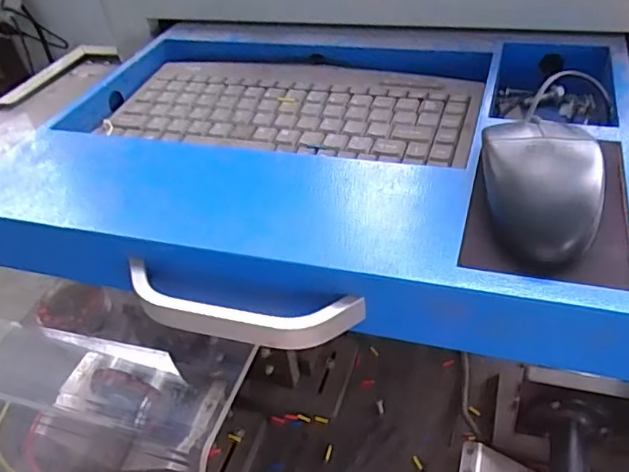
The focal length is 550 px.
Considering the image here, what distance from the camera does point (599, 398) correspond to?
468 millimetres

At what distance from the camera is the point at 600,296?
24.2 cm

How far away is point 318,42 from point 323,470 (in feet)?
1.40

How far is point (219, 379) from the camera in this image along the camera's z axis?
2.001 feet

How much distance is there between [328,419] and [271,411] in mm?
65

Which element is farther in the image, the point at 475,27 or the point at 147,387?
the point at 147,387

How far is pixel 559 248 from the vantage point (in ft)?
0.85

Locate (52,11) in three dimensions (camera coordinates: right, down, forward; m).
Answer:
(-0.793, -0.681, 1.734)

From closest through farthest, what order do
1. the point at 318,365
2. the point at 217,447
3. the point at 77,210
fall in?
the point at 77,210, the point at 217,447, the point at 318,365

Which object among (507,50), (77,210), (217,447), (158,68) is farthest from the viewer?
(217,447)

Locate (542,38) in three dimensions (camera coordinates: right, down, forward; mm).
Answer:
(189, -163, 447)

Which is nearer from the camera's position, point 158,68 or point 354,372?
point 158,68

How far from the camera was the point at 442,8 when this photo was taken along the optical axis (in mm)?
466

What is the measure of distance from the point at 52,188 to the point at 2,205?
0.03 m

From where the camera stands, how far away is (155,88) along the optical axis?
497 millimetres

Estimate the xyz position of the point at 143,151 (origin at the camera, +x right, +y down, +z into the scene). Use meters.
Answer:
(-0.116, -0.057, 0.384)

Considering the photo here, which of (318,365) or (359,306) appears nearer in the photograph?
(359,306)

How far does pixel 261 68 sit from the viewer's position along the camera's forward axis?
491 millimetres

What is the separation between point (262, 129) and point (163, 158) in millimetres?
84

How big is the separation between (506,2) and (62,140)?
363 mm

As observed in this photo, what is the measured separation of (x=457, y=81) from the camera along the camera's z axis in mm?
439

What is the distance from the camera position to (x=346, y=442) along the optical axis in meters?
0.59

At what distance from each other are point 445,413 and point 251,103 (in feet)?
1.29
